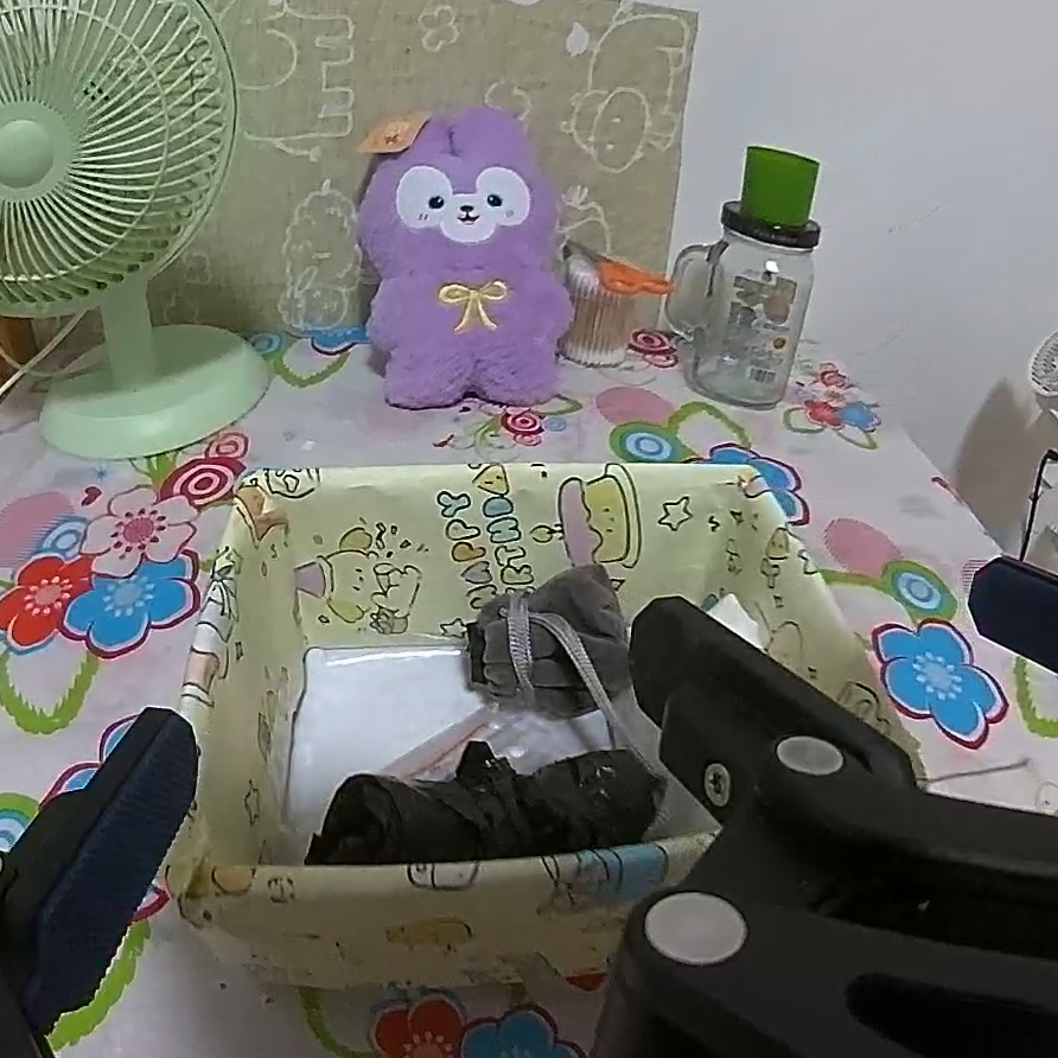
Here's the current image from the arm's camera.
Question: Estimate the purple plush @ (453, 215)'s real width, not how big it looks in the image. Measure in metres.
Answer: Roughly 0.121 m.

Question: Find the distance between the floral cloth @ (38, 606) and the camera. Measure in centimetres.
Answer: Around 33.0 cm.

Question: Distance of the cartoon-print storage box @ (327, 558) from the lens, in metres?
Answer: Somewhere near 0.271 m.

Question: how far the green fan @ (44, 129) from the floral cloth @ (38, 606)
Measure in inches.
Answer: 9.4 in or so.

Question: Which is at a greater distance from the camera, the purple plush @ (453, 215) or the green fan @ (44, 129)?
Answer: The purple plush.

